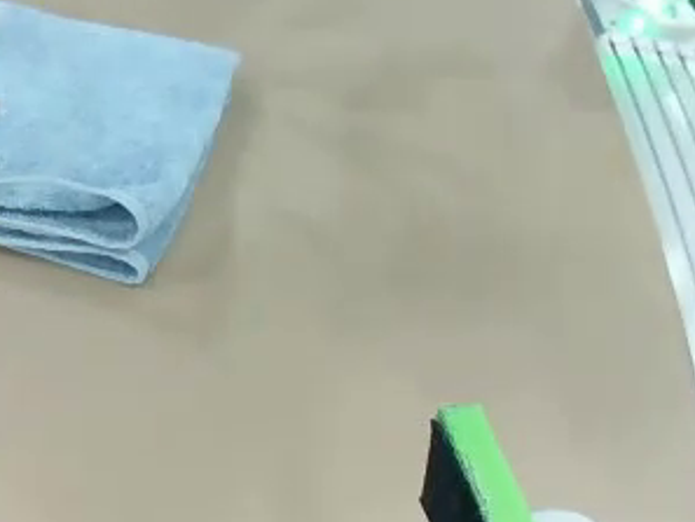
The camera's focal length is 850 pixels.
(1) Tell me how far into the scene the pale blue-grey towel @ [62, 127] sits, measured from the camera. Tell me briefly.
Solution: About 46.1 cm from the camera.
(2) Tell me how far into the scene point [136, 127] sits, measured from the camera. Tell me briefly.
Solution: About 46.7 cm from the camera.
(3) Tell me how far into the scene point [677, 366] sits, measured from the camera. Tell me briefly.
Solution: About 45.8 cm from the camera.
(4) Tell me how far into the scene point [513, 445] sits, measured from the camera. Tell me briefly.
Solution: About 41.1 cm from the camera.
(5) Tell me how far into the scene point [377, 466] sits, measured from the camera. Tell me briefly.
Solution: About 39.0 cm from the camera.
(6) Tell me how far into the scene point [544, 8] sits, measured from the camera. Tell me briefly.
Solution: About 62.3 cm from the camera.
